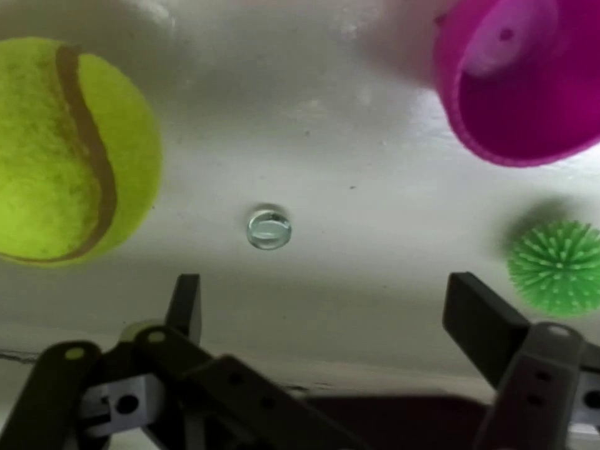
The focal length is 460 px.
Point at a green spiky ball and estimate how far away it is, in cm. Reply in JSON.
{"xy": [565, 261], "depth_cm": 17.9}
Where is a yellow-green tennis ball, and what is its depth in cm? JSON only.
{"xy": [40, 147], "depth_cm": 10.6}
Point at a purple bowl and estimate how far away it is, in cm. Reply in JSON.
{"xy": [535, 57], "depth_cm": 14.7}
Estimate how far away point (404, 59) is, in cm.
15.1
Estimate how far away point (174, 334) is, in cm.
11.6
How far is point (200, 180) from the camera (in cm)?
17.9
